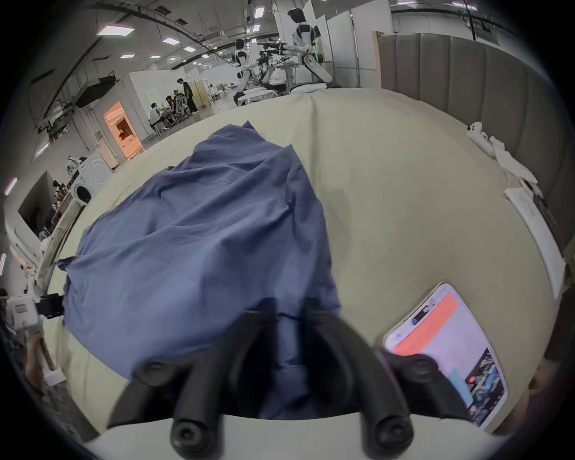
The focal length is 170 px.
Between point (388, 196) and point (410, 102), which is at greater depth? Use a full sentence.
Of the two, point (388, 196) and point (410, 102), the farther is point (410, 102).
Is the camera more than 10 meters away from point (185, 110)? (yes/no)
no
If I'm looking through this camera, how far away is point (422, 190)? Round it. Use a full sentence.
Seen from the camera, point (422, 190) lies at a depth of 0.14 meters.
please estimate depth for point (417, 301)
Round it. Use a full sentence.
In this image, the depth of point (417, 301) is roughly 0.09 meters.
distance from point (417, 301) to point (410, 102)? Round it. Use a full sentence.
Point (417, 301) and point (410, 102) are 0.72 meters apart.
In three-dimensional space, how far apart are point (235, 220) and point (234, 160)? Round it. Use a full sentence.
The vector from point (235, 220) to point (234, 160) has a length of 0.12 meters.
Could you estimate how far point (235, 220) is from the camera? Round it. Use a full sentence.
Point (235, 220) is at a depth of 0.13 meters.
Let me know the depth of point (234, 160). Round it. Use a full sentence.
From the viewpoint of this photo, point (234, 160) is 0.21 meters away.
